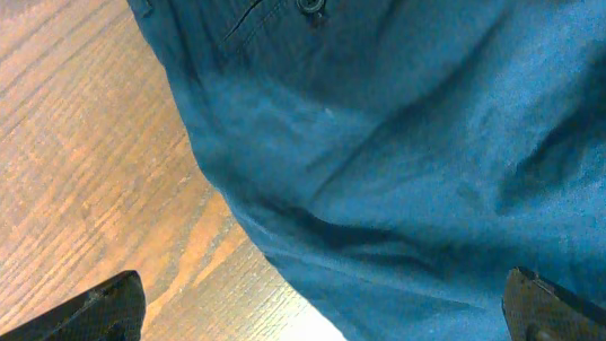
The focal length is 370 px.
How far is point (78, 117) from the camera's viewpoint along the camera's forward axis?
11.56 inches

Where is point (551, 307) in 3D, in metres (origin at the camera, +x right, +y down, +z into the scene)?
(0.052, 0.029, 0.074)

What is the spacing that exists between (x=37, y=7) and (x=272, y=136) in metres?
0.227

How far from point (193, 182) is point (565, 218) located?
236mm

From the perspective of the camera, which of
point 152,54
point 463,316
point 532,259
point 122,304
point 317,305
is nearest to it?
point 122,304

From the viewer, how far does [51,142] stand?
0.297 m

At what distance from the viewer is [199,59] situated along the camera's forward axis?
0.246 m

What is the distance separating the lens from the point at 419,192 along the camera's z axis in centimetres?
19.1

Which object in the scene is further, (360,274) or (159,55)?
(159,55)

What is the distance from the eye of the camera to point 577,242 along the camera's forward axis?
0.532ft

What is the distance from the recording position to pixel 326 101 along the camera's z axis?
8.17 inches

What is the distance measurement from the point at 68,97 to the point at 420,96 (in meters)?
0.269

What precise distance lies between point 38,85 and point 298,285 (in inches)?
10.13

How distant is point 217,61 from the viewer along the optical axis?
0.243 meters

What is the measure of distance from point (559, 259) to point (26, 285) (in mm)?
372

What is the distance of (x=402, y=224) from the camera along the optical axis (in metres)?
0.199

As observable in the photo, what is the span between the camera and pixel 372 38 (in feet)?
0.621

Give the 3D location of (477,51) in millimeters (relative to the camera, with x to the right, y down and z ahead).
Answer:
(81, -55, 164)

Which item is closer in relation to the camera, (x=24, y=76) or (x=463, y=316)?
(x=463, y=316)

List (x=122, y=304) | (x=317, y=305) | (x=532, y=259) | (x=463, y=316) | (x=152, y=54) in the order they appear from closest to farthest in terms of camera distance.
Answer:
1. (x=122, y=304)
2. (x=532, y=259)
3. (x=463, y=316)
4. (x=317, y=305)
5. (x=152, y=54)

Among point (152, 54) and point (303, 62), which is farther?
point (152, 54)

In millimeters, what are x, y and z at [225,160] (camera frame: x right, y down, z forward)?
(-51, -6, 243)

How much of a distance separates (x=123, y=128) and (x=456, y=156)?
24.3 centimetres
